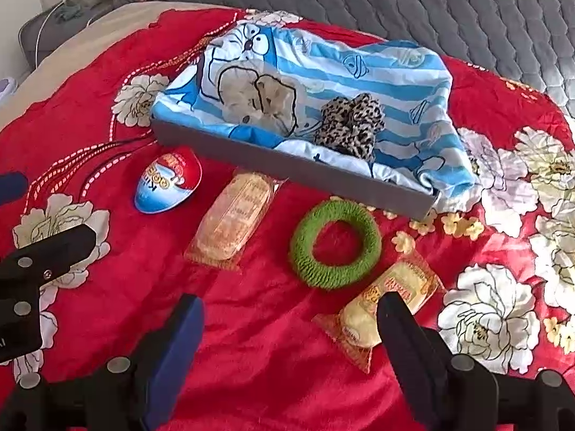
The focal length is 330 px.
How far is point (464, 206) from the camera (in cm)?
29.5
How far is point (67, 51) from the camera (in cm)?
48.9
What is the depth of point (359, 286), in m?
0.250
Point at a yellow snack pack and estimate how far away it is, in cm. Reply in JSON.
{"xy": [363, 313], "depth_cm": 21.8}
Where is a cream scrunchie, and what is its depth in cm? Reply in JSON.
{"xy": [259, 97], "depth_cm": 34.5}
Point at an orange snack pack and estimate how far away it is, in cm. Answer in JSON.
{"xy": [235, 222], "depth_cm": 26.1}
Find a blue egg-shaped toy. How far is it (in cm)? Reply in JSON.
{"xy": [169, 182], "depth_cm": 27.7}
